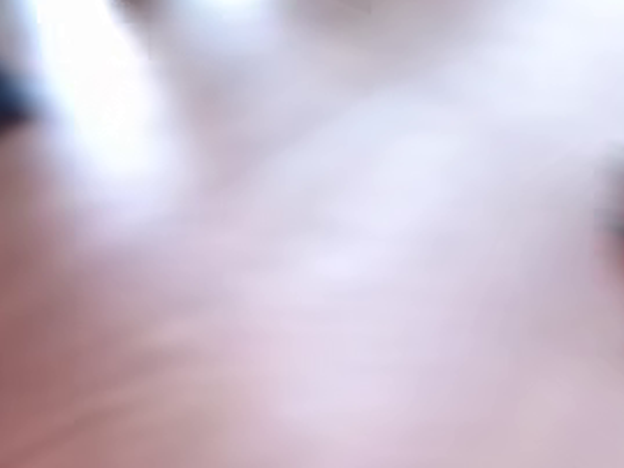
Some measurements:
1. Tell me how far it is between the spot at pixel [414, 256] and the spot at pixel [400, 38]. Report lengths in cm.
17.0 cm
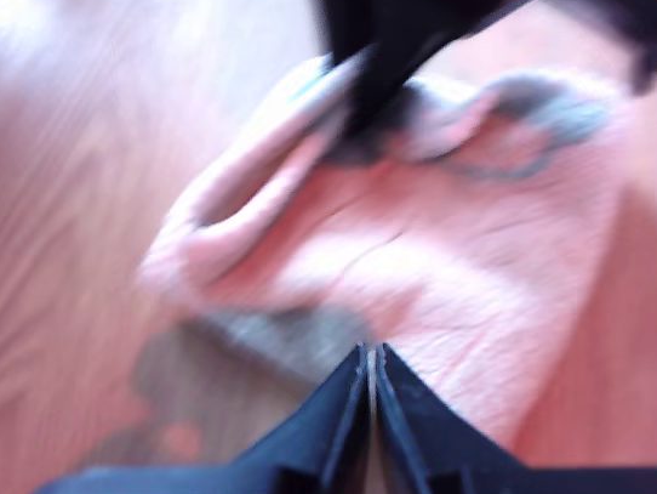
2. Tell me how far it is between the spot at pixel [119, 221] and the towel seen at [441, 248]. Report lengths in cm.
14.0 cm
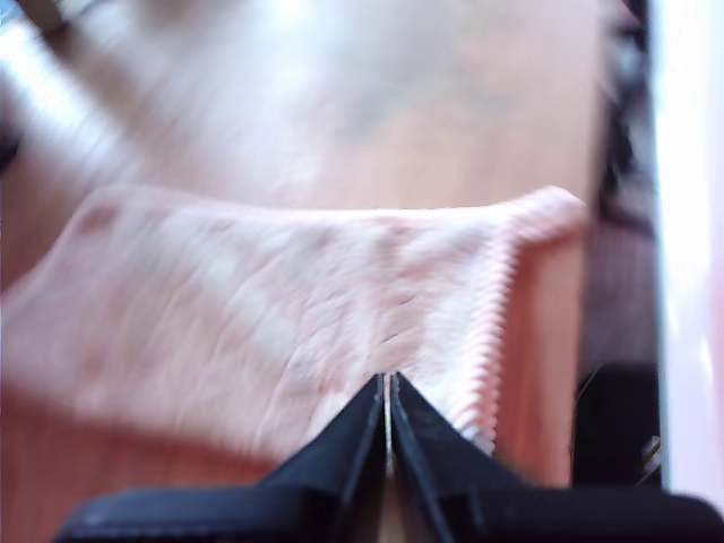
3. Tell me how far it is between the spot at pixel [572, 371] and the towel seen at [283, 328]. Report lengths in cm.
13.6 cm
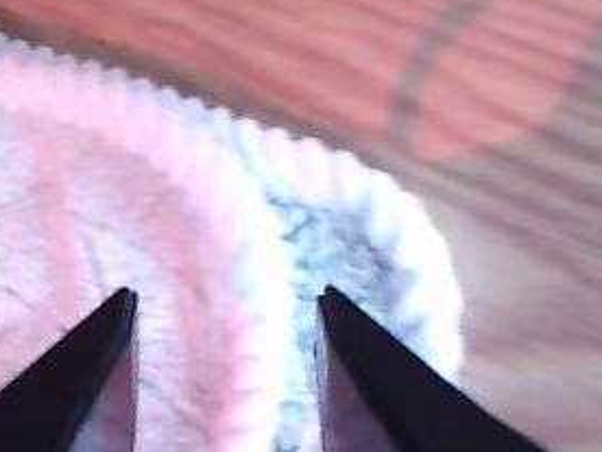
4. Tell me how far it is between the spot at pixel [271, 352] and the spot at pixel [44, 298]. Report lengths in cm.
4.9 cm
